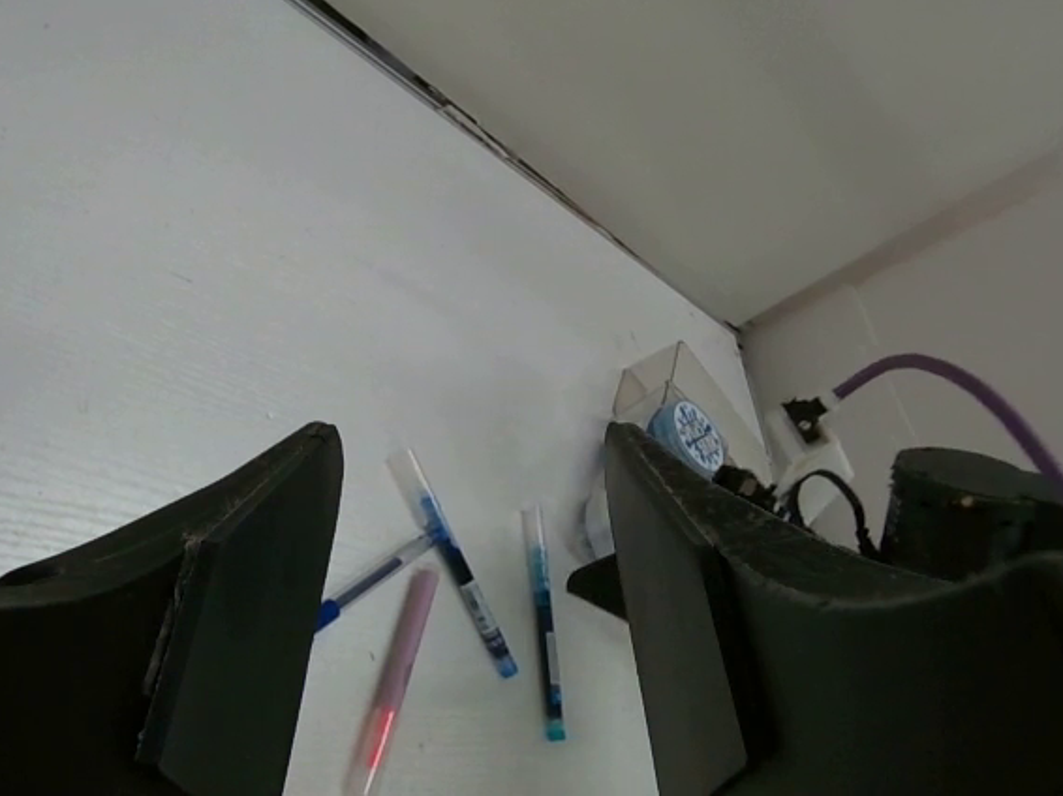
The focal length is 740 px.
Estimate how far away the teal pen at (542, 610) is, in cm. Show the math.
Physical size ≈ 13.9 cm
Endpoints: (532, 509), (555, 741)
Apparent size = sqrt((555 - 532)^2 + (741 - 509)^2) = 233 px
Depth = focal length * physical size / apparent size = 740 * 13.9 / 233 = 44.1 cm
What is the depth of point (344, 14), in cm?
58.7
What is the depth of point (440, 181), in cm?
58.5
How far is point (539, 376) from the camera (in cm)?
57.0
